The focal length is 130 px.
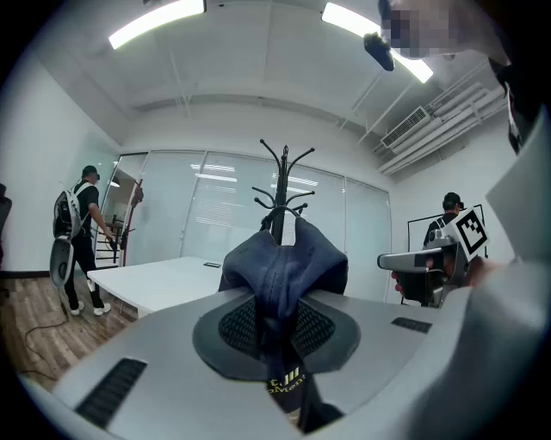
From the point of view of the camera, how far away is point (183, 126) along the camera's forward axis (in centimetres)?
173.7

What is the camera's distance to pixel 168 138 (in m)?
1.654

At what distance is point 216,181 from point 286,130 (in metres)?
1.448

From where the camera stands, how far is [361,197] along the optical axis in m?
1.866

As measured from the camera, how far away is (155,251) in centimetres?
133.2

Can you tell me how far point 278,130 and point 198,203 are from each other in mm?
1719

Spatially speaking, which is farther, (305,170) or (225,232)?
(305,170)

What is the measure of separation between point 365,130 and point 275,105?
187.2 cm

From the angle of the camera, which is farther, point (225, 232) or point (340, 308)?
point (225, 232)

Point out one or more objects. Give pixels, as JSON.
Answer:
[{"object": "cap", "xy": [284, 262]}]

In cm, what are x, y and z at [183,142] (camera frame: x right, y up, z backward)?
(-148.8, 128.1, -167.8)

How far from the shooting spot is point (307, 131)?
2.000m

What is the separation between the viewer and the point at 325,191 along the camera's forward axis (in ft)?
5.906

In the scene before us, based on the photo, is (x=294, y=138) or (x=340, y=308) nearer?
(x=340, y=308)

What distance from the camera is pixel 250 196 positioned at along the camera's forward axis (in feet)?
5.477

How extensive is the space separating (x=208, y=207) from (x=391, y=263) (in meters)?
1.754

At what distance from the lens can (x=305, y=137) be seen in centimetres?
196.0

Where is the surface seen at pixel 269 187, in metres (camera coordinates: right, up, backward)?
(-0.079, 0.442, -1.730)
